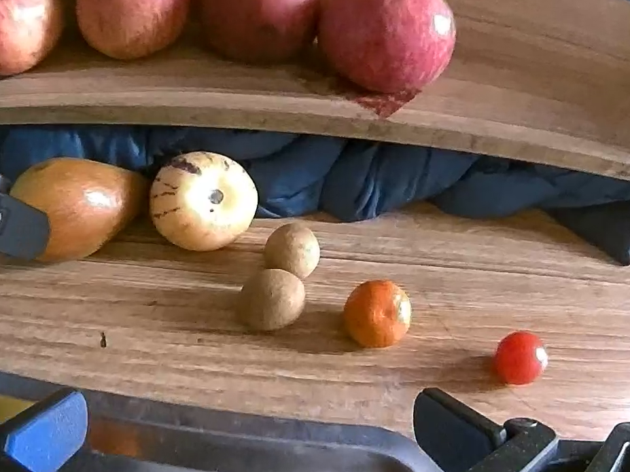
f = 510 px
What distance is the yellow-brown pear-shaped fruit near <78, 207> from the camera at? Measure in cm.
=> 22.0
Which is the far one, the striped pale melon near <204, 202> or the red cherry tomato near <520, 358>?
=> striped pale melon
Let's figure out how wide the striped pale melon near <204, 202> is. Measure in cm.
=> 5.1
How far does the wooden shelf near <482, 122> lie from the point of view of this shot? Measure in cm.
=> 22.8
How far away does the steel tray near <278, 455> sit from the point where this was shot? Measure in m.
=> 0.175
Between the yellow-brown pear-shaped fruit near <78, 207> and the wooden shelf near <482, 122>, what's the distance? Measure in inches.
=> 7.9
